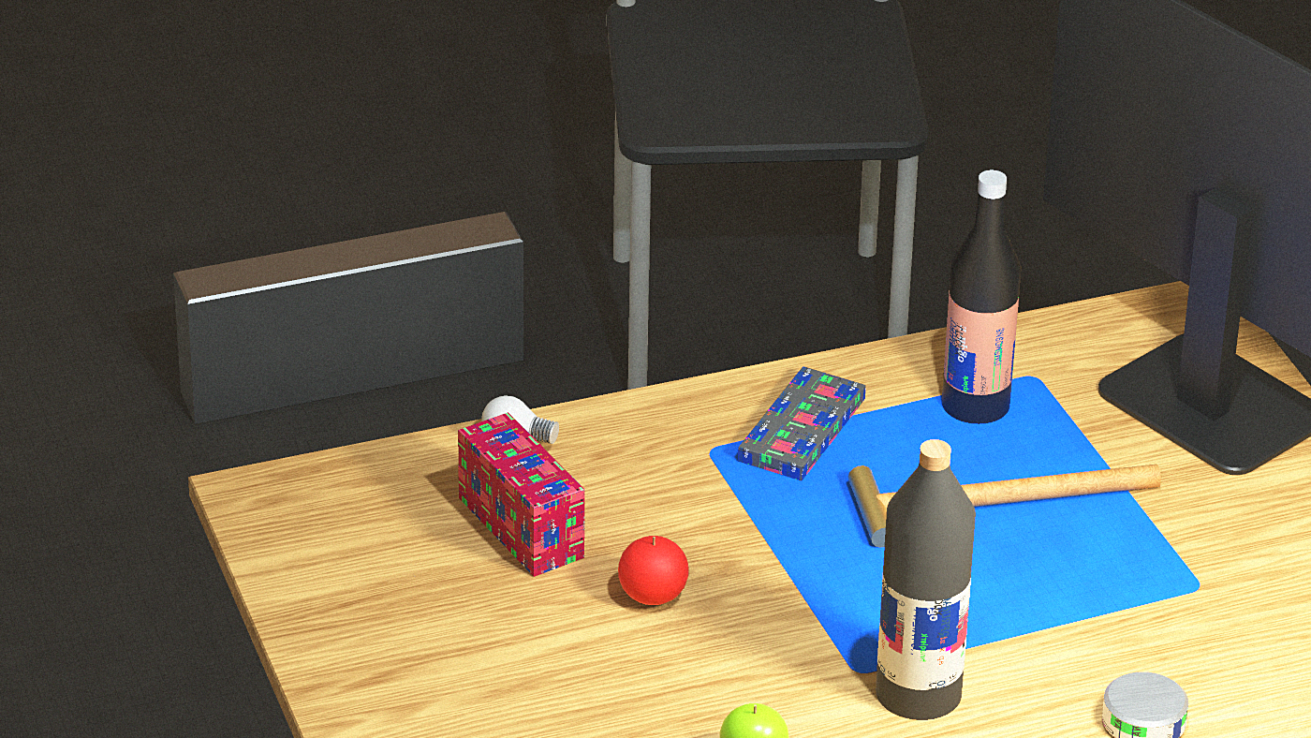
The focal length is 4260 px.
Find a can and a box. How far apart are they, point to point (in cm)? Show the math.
Can: pixel (1144, 706), depth ≈ 427.1 cm
Box: pixel (522, 494), depth ≈ 444.0 cm
Gap across the image ≈ 66.4 cm
Depth gap = 444.0 − 427.1 = 16.9 cm
Total distance = √(gap across the image² + depth gap²) = √(66.4² + 16.9²) = 68.5 cm
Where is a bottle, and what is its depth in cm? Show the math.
Pixel: (982, 313)
Edges: (949, 294), (1018, 299)
Size in the image = √((1018 − 949)² + (299 − 294)²) = 69 px
Physical size ≈ 7.5 cm
Depth = focal length × physical size / size in the image = 4260 × 7.5 / 69 = 463.0 cm
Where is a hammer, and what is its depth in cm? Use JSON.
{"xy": [1006, 490], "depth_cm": 457.4}
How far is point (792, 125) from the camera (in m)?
6.044
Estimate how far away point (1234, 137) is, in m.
4.536
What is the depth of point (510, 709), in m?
4.305
